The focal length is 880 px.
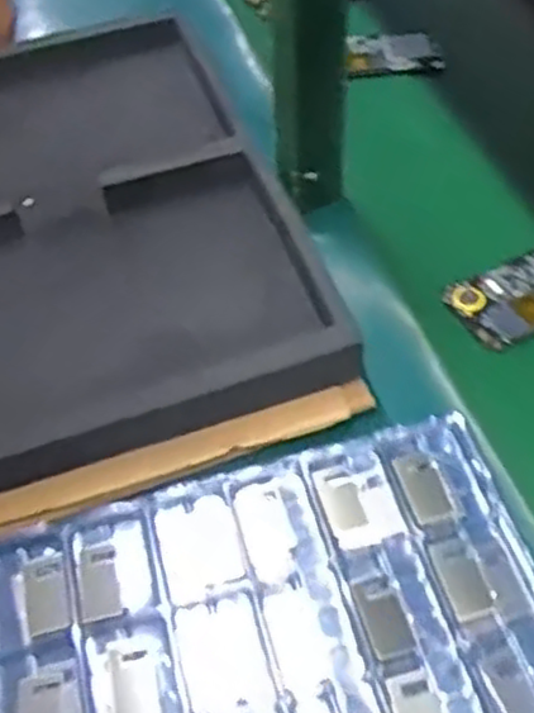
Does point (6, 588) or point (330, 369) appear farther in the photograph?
point (330, 369)

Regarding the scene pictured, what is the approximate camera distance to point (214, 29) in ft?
2.491

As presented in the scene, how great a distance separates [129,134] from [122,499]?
0.336 metres

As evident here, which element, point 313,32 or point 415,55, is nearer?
point 313,32

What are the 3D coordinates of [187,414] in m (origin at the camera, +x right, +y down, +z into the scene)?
(-0.047, 0.035, 0.533)

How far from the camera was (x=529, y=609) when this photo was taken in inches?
17.94

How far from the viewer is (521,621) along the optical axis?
1.484ft

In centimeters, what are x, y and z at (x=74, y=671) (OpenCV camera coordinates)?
(-9.8, 16.1, 45.3)

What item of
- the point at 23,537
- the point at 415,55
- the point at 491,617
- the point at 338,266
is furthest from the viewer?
the point at 415,55

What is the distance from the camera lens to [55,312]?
0.633 metres

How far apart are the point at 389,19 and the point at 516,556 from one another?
0.576m

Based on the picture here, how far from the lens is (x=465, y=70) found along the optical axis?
80.0 centimetres

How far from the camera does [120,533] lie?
0.508 metres

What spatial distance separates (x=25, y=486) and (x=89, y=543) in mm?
53

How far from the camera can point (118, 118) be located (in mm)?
728

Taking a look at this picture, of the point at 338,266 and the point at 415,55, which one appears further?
the point at 415,55

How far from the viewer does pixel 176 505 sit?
0.514 metres

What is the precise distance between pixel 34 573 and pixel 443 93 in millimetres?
522

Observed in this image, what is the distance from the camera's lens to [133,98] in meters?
0.735

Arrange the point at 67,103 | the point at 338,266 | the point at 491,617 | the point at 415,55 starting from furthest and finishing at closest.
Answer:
1. the point at 415,55
2. the point at 67,103
3. the point at 338,266
4. the point at 491,617

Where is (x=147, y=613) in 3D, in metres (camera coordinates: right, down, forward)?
(-0.063, 0.136, 0.467)

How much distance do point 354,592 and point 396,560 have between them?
0.029 metres

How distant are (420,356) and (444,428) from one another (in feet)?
0.206
